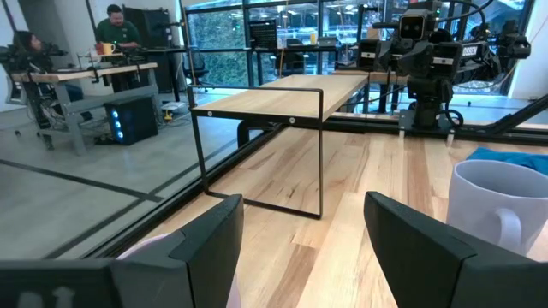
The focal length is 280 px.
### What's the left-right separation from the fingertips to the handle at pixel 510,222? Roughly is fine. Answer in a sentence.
Seen from the wrist camera, the handle at pixel 510,222 is offset from the fingertips by 20 centimeters right.

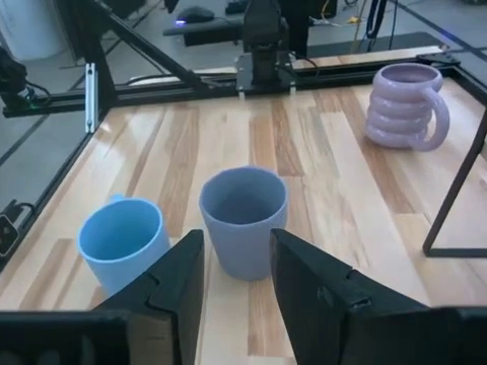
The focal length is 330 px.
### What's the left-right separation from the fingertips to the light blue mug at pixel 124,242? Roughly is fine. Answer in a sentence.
Seen from the wrist camera, the light blue mug at pixel 124,242 is offset from the fingertips by 11 centimeters left.

